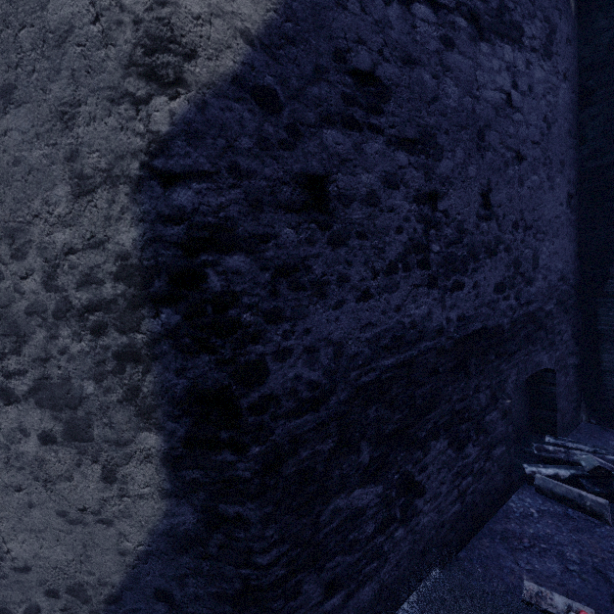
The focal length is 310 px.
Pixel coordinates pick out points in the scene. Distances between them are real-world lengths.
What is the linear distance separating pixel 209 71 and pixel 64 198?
4.06ft

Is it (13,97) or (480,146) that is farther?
(480,146)

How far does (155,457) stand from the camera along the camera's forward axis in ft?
7.30

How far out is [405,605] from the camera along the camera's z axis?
292 centimetres

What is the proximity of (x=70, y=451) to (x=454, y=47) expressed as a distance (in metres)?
4.98

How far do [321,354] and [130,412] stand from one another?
1.42m

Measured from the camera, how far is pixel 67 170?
202 centimetres

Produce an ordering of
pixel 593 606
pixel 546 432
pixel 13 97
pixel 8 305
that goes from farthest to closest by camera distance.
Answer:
pixel 546 432, pixel 593 606, pixel 8 305, pixel 13 97

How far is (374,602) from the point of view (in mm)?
2792

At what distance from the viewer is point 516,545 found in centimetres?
351

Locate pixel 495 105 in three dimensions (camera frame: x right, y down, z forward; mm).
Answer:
(2143, -2284, 3533)

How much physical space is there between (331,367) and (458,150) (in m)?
2.60

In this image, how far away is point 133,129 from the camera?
1.90 m

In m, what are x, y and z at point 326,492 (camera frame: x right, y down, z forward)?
(0.15, 1.45, 2.46)

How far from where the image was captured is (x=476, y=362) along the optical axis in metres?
3.53

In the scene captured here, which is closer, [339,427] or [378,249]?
[339,427]

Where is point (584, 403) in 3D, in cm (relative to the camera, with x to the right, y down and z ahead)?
(486, 170, 551)

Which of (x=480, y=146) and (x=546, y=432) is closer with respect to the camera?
(x=480, y=146)

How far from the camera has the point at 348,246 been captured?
2.50m

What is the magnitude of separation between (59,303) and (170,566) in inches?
82.2

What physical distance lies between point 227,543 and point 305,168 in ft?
8.98

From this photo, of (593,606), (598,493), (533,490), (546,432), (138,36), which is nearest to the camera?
(138,36)

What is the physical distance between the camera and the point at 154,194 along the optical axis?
194 cm
